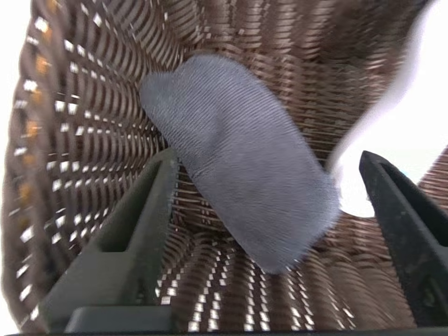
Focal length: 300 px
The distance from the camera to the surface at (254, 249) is 19 cm.
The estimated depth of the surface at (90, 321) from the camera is 6 cm.
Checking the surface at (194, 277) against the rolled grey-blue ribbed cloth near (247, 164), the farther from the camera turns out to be the rolled grey-blue ribbed cloth near (247, 164).
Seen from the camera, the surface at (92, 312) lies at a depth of 7 cm.
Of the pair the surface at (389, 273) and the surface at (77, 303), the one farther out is the surface at (389, 273).
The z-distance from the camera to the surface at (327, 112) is 21 cm.
